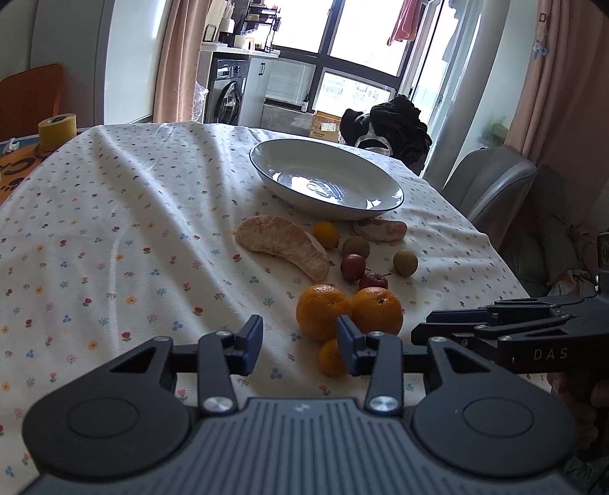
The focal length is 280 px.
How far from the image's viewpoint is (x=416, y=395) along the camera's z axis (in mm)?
173

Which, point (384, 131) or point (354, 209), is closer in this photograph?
point (354, 209)

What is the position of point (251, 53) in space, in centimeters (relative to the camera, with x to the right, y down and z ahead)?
(-37.0, -149.0, 170.0)

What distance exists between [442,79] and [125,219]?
1755 mm

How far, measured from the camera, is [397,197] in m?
0.348

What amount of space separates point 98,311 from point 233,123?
2.119 m

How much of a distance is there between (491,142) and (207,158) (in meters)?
1.396

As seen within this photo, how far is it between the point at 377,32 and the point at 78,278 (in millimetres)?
2966

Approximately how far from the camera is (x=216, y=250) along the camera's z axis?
242 mm

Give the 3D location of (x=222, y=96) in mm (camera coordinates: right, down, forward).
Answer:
(-500, -1008, 1568)

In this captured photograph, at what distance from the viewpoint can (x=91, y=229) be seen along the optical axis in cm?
21.3

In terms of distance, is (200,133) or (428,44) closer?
(200,133)

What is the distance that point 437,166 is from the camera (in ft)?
4.154

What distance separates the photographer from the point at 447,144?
46.85 inches

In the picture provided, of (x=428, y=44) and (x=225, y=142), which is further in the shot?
(x=428, y=44)

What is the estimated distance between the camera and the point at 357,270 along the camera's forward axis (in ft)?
0.796

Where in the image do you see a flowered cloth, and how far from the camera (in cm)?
(114, 229), 22.4 cm

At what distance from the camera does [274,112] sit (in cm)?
264.8
